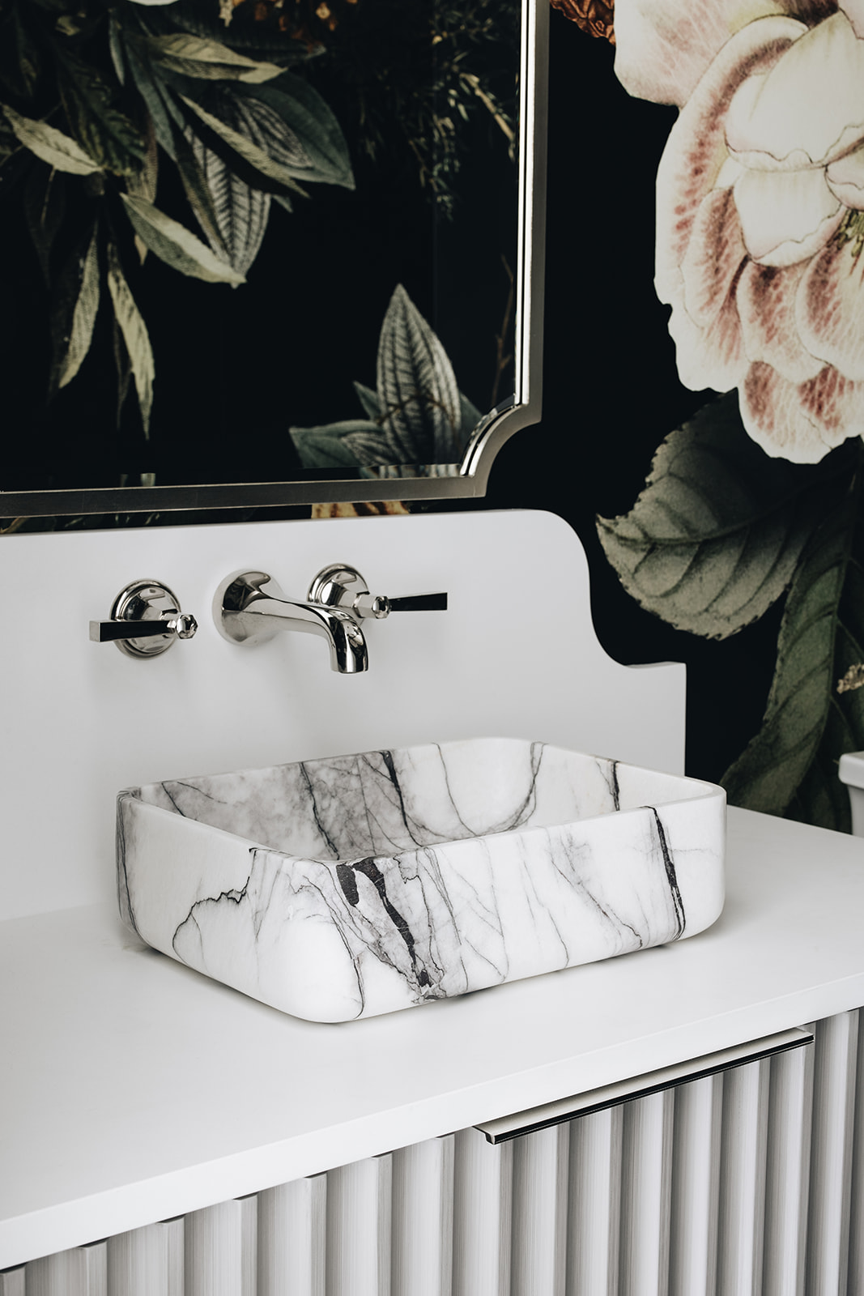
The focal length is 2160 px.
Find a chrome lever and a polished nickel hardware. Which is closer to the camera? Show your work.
Chrome lever: at (360, 599), depth ≈ 152.3 cm
Polished nickel hardware: at (644, 1084), depth ≈ 126.3 cm
Comparison: 126.3 < 152.3
Answer: polished nickel hardware
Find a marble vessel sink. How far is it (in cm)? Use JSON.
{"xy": [414, 868], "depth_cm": 128.3}
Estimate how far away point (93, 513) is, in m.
1.468
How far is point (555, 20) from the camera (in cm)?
164.6
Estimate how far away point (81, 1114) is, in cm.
117.6
